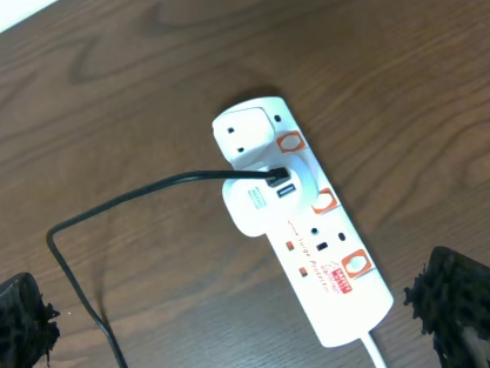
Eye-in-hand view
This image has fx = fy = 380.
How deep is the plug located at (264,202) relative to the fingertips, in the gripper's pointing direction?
about 17.3 centimeters
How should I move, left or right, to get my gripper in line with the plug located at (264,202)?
right
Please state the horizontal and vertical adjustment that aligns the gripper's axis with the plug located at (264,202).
right: 3.3 centimeters; down: 8.0 centimeters
